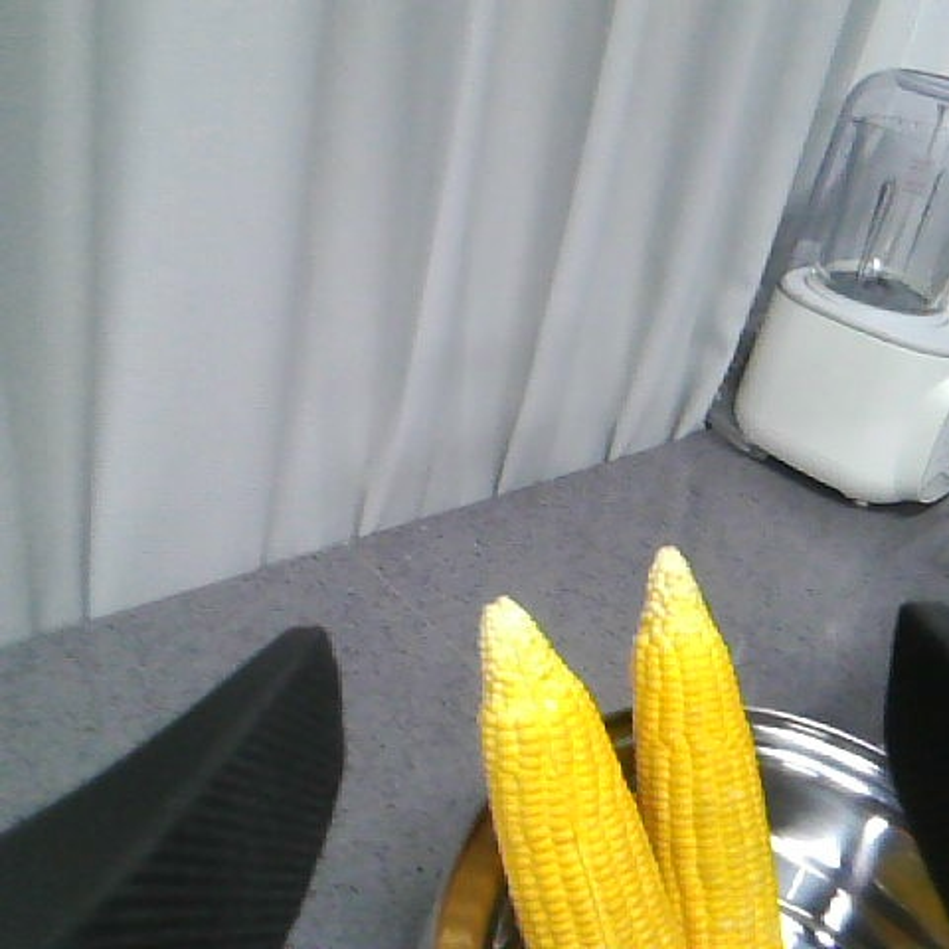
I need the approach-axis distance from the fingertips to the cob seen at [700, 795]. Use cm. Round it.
18 cm ahead.
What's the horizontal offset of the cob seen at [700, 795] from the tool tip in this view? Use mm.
Just about 35 mm right.
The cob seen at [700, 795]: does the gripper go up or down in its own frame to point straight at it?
The gripper should go down.
